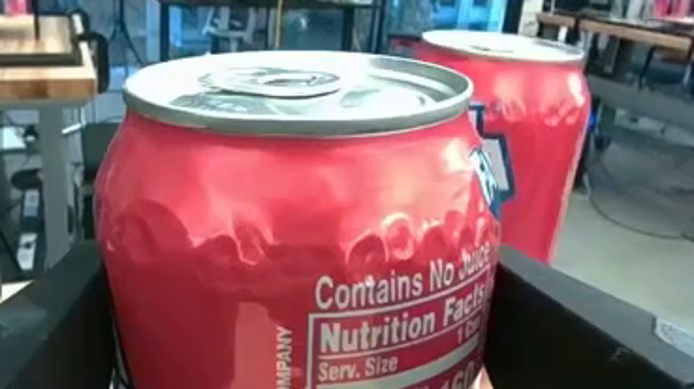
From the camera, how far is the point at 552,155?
0.679 feet

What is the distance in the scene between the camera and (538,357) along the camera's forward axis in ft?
0.30

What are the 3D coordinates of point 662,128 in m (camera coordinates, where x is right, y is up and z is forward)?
(1.736, 0.373, 3.673)

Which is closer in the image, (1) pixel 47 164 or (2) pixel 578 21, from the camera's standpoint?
(1) pixel 47 164

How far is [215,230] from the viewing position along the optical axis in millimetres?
71

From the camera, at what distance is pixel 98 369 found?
0.09m

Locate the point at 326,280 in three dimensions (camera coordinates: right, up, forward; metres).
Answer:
(-0.003, -0.010, 0.073)

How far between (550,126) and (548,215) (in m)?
0.03

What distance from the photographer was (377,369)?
7.9cm

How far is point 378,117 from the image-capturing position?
0.07 meters

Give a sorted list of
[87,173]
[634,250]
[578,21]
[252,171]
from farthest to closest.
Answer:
1. [578,21]
2. [634,250]
3. [87,173]
4. [252,171]

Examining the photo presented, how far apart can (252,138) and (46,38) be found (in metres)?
1.76

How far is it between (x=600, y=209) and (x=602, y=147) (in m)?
0.56

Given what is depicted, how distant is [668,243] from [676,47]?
0.86 metres

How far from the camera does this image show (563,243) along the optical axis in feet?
9.23

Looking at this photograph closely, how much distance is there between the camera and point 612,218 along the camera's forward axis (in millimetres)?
3133

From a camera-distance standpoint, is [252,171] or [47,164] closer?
[252,171]

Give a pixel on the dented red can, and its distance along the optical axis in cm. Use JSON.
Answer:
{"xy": [296, 279], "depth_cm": 7.2}
